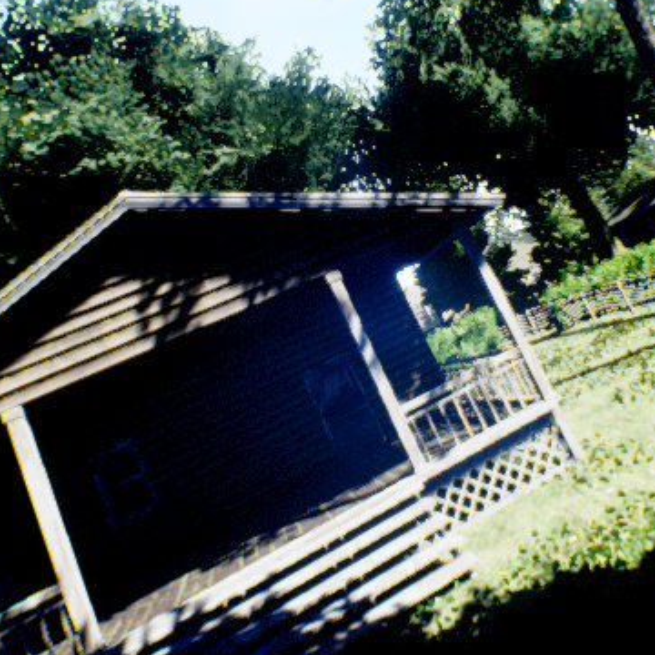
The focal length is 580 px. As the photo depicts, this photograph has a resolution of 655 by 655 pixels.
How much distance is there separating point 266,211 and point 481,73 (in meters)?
30.6

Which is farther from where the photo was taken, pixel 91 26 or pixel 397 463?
pixel 91 26

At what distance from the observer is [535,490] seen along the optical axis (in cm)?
955

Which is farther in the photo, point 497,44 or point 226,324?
point 497,44

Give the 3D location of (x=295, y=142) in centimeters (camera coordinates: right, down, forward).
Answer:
(-149, -862, 2618)

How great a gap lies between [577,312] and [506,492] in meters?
17.2

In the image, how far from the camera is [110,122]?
813 inches

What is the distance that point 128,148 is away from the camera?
2270 centimetres

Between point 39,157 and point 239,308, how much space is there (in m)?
14.9

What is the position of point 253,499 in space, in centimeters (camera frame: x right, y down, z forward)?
(-161, 371, 1390)

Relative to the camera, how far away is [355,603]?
7855 millimetres

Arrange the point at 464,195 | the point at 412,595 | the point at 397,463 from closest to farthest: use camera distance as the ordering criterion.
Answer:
the point at 412,595 < the point at 464,195 < the point at 397,463

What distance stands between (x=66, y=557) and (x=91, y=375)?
239cm

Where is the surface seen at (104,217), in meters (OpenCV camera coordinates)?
(-3.30, -1.67, 8.70)

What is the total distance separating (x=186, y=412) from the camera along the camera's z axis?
1392 cm

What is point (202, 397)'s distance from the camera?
14.0 meters

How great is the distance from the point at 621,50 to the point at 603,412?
94.8 feet

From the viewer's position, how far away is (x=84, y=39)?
28.7m

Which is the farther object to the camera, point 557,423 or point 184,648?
point 557,423

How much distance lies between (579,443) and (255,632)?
624 centimetres

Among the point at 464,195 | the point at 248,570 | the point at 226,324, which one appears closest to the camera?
the point at 248,570

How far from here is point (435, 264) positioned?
216 ft

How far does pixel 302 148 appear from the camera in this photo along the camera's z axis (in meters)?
26.9
